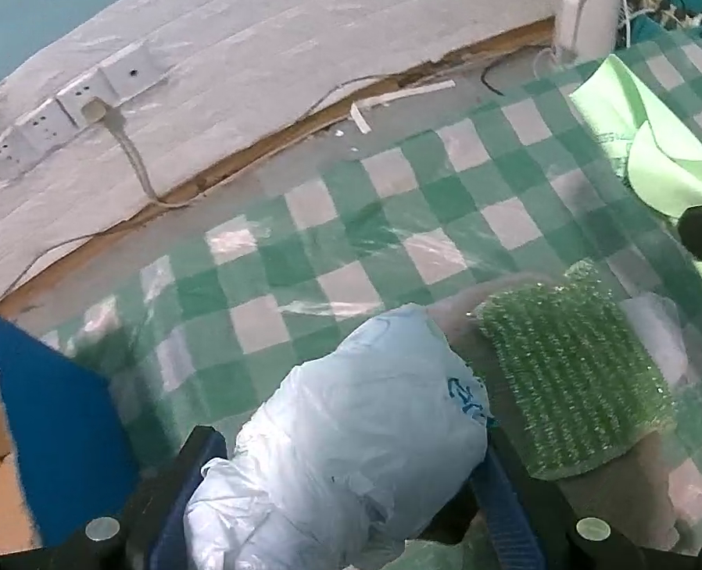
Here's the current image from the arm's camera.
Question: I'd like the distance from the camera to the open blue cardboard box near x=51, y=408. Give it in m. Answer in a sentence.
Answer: The z-distance from the camera to the open blue cardboard box near x=51, y=408 is 0.212 m.

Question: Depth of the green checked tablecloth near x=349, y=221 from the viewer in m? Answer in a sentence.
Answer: Measured from the camera, the green checked tablecloth near x=349, y=221 is 0.313 m away.

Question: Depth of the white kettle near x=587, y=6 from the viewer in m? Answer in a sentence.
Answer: The camera sees the white kettle near x=587, y=6 at a depth of 0.681 m.

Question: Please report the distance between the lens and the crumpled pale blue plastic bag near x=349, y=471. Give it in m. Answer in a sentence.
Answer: Looking through the camera, the crumpled pale blue plastic bag near x=349, y=471 is about 0.085 m away.

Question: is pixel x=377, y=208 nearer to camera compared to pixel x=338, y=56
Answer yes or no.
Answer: Yes

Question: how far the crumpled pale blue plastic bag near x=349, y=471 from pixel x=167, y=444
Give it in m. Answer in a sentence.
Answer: The direct distance between the crumpled pale blue plastic bag near x=349, y=471 and pixel x=167, y=444 works out to 0.217 m.

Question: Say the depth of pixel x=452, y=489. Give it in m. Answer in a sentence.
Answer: Pixel x=452, y=489 lies at roughly 0.095 m from the camera.

